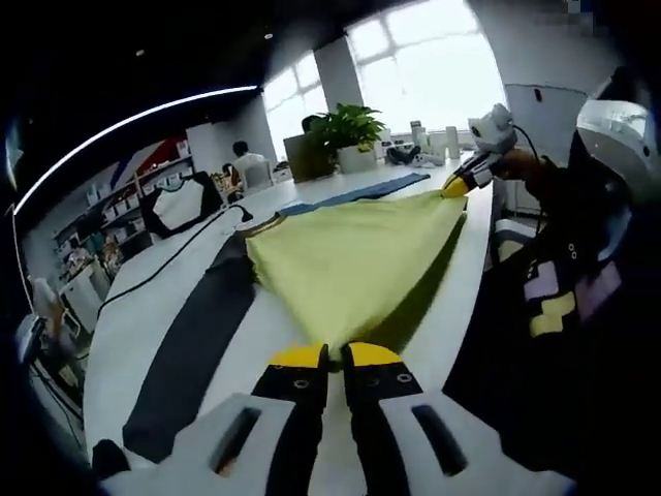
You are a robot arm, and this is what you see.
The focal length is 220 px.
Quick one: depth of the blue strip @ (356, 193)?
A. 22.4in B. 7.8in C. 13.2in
A
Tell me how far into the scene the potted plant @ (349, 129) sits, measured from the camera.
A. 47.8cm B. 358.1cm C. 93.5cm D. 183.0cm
C
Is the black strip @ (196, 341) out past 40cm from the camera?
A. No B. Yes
A
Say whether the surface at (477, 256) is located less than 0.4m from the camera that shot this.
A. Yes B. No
A
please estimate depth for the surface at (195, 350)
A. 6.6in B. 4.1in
A
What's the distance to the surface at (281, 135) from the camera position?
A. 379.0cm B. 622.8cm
A
